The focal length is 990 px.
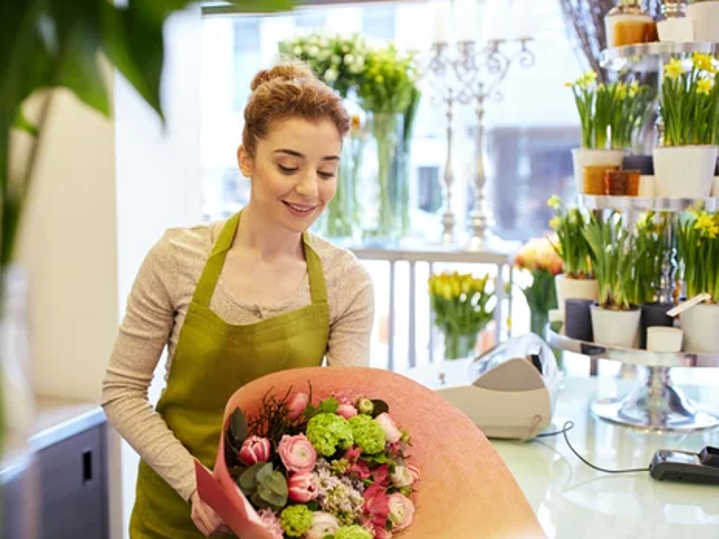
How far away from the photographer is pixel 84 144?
298cm

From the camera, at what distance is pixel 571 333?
2498 millimetres

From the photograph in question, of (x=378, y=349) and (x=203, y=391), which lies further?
(x=378, y=349)

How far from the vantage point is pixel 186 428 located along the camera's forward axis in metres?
1.93

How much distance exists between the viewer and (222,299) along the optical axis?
189 centimetres

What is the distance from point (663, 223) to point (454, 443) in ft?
4.10

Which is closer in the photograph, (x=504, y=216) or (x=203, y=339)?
(x=203, y=339)

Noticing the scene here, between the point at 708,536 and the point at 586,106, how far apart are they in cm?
131

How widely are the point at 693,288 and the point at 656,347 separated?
170mm

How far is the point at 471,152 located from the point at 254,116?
259cm

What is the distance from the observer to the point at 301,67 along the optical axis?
80.7 inches

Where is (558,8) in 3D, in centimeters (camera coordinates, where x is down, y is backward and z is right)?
(-105, -400, 80)

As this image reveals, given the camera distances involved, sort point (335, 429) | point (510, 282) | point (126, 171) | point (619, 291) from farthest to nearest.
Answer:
point (510, 282)
point (126, 171)
point (619, 291)
point (335, 429)

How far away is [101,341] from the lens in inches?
121

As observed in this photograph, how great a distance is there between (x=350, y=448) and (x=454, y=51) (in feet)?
10.1

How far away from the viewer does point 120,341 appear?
6.13 feet

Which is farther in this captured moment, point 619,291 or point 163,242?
point 619,291

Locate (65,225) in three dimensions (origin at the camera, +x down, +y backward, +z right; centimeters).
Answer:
(-14, -302, -90)

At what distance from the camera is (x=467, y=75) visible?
164 inches

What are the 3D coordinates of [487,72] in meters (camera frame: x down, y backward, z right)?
(-0.83, -4.19, 0.54)

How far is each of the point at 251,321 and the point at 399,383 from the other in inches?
18.8

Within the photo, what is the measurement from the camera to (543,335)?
329 centimetres

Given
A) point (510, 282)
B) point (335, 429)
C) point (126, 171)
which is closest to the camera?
point (335, 429)
